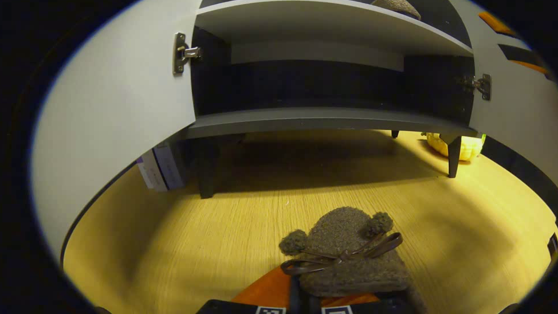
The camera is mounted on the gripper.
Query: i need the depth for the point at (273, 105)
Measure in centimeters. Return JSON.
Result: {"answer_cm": 30.1}
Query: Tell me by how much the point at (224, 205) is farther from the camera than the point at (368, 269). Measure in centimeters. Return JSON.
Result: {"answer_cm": 16.5}
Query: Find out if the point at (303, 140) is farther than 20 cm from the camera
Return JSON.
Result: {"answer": true}
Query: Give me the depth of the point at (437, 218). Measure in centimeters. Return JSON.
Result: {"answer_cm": 17.0}
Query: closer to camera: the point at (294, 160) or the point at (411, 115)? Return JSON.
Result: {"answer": "point at (411, 115)"}
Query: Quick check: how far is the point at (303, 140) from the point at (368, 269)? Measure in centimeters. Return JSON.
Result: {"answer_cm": 40.4}
